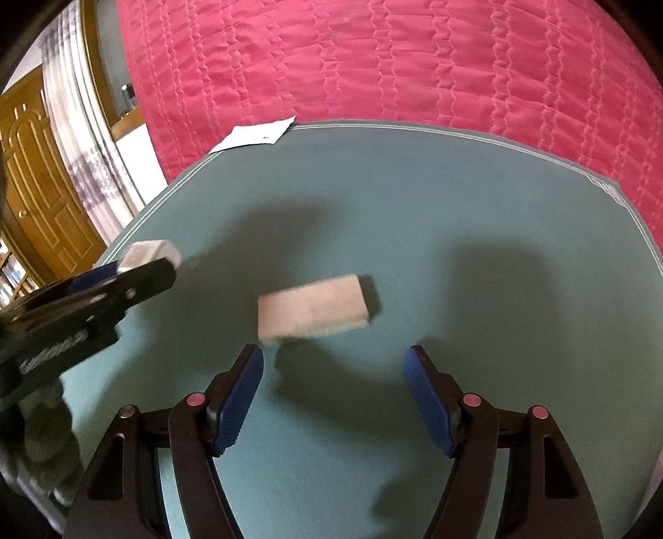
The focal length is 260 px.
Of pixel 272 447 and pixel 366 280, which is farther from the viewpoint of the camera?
pixel 366 280

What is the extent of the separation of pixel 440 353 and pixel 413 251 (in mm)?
76

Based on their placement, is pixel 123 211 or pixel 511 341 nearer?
pixel 511 341

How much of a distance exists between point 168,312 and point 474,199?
27.6 centimetres

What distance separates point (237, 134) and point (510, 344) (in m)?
0.53

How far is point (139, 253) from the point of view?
0.13 meters

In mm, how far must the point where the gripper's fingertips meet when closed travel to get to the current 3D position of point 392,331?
34

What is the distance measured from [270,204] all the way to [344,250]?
102mm

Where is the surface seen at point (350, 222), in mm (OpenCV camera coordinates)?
(14, -46, 199)

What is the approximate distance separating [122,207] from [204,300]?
201.5 centimetres

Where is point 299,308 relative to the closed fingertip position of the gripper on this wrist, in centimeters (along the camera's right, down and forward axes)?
(-1.9, -2.2, 0.6)

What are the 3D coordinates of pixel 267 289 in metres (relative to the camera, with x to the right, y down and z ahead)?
(-0.044, 0.006, 0.167)

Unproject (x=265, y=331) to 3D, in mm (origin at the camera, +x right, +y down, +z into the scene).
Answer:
(-35, 27, 131)

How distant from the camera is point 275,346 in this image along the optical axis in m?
0.14

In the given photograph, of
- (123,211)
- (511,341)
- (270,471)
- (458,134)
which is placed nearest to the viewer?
(270,471)

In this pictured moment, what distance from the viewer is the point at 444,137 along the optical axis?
29.8cm

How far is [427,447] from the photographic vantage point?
0.09 meters

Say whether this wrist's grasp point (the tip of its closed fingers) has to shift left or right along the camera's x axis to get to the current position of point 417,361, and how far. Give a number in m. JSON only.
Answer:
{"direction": "right", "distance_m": 0.034}

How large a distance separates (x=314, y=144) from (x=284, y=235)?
0.20 meters

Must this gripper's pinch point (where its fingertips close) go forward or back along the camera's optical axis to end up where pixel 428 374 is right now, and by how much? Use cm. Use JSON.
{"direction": "back", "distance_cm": 4.2}

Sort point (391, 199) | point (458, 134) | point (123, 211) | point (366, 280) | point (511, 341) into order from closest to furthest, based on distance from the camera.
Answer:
point (511, 341) → point (366, 280) → point (391, 199) → point (458, 134) → point (123, 211)

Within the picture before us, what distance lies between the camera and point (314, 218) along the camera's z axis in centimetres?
20.9

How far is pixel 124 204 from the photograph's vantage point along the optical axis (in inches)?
54.44

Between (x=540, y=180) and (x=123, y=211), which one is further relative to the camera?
(x=123, y=211)

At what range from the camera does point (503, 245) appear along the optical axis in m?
0.16

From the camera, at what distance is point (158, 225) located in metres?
0.26

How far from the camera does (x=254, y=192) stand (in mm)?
257
